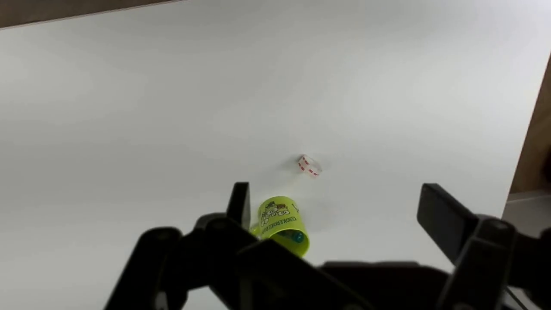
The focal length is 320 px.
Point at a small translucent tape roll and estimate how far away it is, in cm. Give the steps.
Position in the image: (308, 166)
Opposite edges: (299, 159), (320, 173)
Size in pixels = √((320 − 299)² + (173 − 159)²) = 25 px
Physical size ≈ 4.5 cm
Depth = focal length × physical size ÷ size in pixels = 320 × 4.5 ÷ 25 = 57.6 cm
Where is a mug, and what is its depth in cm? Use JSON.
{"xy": [280, 226], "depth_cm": 54.4}
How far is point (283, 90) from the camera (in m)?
0.52
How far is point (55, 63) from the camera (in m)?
0.44
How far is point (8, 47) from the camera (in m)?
0.42
